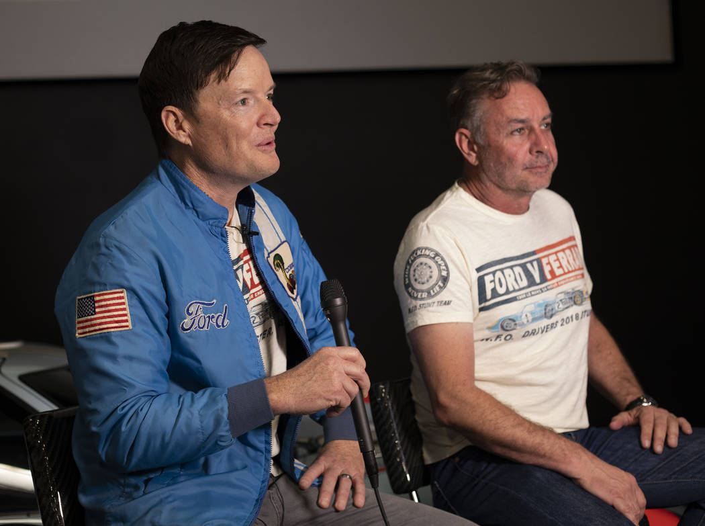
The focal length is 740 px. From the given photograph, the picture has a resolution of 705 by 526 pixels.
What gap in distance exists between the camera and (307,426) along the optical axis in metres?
2.97

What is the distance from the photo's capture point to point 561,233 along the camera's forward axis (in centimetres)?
203

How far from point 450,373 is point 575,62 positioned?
280 centimetres

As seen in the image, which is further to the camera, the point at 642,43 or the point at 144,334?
the point at 642,43

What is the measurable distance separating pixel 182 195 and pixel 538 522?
3.21ft

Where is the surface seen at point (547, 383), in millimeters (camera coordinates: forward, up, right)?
(1831, -299, 482)

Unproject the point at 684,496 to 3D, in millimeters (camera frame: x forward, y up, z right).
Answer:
(1743, -548, 781)

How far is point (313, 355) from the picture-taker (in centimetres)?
126

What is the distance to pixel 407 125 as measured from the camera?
156 inches

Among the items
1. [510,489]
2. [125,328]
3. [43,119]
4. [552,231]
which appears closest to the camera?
[125,328]

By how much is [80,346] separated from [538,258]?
3.84 ft

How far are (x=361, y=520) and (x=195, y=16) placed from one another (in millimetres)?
2825

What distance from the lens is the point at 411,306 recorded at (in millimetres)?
1748

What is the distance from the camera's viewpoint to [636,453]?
1806 millimetres

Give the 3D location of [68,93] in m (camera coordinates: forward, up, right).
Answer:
(3.67, 0.84, -1.41)

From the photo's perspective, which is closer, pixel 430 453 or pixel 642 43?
pixel 430 453

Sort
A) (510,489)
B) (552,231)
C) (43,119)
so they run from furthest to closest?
(43,119) > (552,231) > (510,489)

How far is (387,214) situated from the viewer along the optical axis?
157 inches

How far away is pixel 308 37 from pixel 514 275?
228 cm

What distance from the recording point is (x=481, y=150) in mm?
2018

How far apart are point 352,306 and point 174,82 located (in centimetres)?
268

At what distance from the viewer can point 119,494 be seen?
1.25 m
